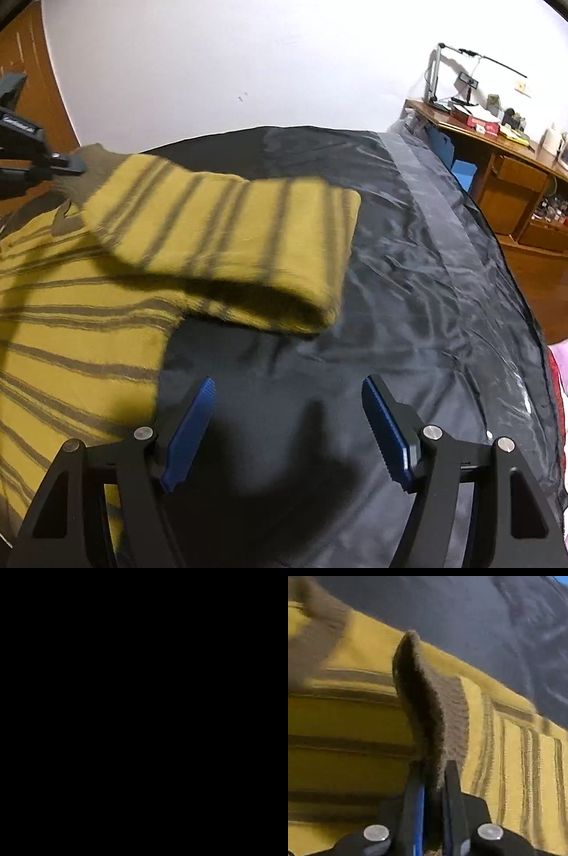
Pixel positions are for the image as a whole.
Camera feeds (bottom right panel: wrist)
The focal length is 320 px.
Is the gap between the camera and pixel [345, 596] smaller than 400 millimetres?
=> Yes.
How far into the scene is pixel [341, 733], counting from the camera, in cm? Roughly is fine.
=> About 22 centimetres.
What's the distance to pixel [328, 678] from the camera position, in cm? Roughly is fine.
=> About 22 centimetres.
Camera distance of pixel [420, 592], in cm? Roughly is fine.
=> About 30 centimetres.
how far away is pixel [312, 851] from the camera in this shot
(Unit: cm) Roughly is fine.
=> About 19 centimetres.
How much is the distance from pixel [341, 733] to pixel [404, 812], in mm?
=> About 143 millimetres.
